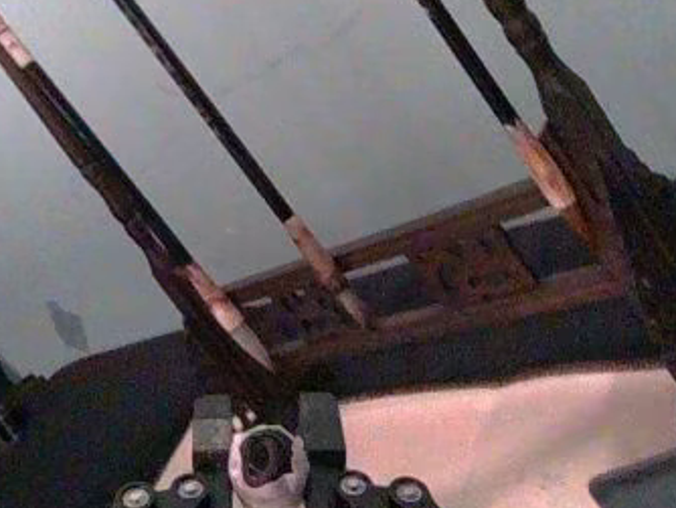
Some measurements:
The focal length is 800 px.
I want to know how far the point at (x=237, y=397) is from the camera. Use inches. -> 19 in.
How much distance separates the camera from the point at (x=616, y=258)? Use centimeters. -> 31 cm.
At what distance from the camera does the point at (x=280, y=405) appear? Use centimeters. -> 50 cm.
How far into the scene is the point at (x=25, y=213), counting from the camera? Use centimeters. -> 82 cm.
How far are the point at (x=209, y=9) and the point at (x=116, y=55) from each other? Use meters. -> 0.11 m.
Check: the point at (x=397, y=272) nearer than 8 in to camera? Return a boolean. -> False
